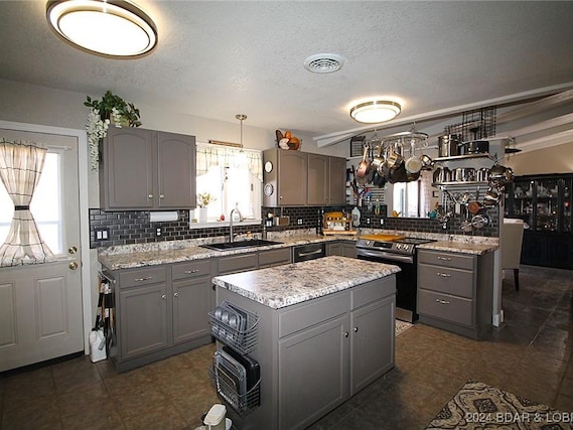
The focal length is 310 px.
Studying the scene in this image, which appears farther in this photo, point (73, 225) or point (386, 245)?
point (386, 245)

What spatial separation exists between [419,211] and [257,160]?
241 cm

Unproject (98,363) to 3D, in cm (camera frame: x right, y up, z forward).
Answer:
(-173, -136, 287)

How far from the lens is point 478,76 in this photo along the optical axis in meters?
2.55

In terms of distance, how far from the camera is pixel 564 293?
4910 mm

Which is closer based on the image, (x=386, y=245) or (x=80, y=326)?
(x=80, y=326)

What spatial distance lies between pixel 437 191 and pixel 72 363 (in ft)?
15.0

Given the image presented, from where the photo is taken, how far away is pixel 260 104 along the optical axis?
131 inches

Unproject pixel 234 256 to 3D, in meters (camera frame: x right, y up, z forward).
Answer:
(-0.56, -0.44, 3.34)

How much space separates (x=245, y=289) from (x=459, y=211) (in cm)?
327

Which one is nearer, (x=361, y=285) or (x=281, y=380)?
(x=281, y=380)

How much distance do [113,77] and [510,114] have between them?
13.4 ft

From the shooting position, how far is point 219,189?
13.4 ft

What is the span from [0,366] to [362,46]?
12.4ft

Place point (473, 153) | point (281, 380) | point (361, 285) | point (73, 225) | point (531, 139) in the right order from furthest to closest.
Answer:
point (531, 139)
point (473, 153)
point (73, 225)
point (361, 285)
point (281, 380)

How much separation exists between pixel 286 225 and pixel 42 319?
299cm

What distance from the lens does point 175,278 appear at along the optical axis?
9.71 ft

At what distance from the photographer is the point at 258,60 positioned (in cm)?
228

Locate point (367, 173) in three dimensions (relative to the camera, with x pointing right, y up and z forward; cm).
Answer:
(88, 45, 338)

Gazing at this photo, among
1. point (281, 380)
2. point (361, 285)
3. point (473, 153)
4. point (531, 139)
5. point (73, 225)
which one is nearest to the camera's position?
point (281, 380)

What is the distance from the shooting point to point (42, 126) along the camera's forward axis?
2.79 meters

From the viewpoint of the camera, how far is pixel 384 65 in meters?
2.37

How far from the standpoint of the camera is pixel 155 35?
1733 mm
